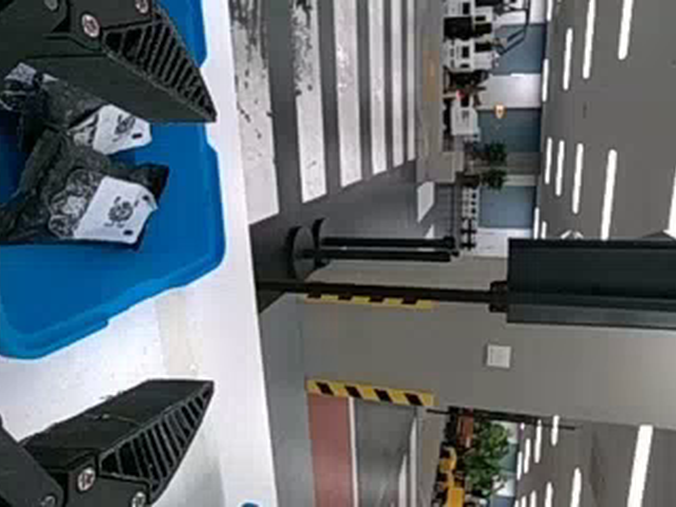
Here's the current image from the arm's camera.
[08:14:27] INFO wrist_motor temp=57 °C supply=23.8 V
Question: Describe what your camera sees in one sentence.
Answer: Two black gripper fingers reach over a white table with a blue tray holding dark packets with white labels, and a large indoor space with white floor stripes, black stands and ceiling lights appears sideways behind it.

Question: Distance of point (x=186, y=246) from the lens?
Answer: 0.476 metres

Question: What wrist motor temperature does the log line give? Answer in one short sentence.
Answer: The wrist motor temperature is 57 °C.

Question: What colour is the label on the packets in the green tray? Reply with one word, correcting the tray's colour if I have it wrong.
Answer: Blue

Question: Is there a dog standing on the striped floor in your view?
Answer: No, there is no dog there.

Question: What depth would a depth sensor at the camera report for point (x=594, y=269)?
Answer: 1.562 metres

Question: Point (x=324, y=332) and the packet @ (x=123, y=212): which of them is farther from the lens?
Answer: Point (x=324, y=332)

